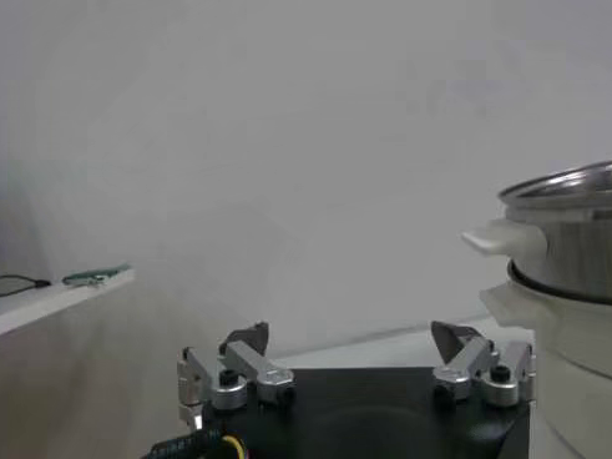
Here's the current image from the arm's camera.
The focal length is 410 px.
the surface at (6, 154) z distance from camera (centimeters)	76.9
far object the surface at (434, 62) vs the surface at (607, 225)	surface at (434, 62)
the surface at (583, 250) camera depth (centimeters)	26.1
the surface at (84, 354) / the surface at (583, 250) distance (centimeters)	82.5
measured depth of the surface at (84, 354) (centimeters)	78.3
the surface at (243, 287) z distance from camera (centimeters)	72.0
